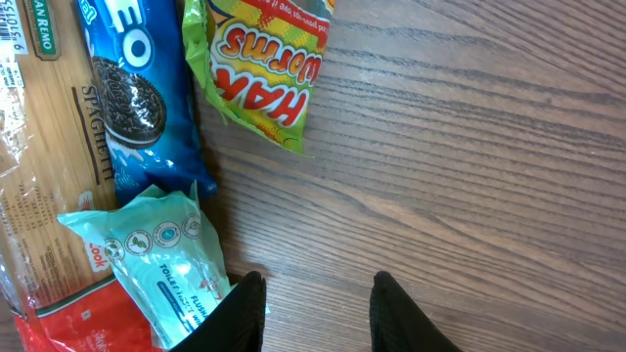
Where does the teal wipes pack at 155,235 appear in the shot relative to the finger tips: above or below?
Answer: Above.
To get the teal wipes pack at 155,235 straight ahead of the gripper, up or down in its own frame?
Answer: down
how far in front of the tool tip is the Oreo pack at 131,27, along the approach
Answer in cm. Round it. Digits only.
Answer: 10
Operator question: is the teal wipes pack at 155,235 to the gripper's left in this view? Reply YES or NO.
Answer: YES.
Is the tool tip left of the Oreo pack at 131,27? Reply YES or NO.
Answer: NO.
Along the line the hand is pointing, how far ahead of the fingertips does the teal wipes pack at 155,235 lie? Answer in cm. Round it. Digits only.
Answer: 7
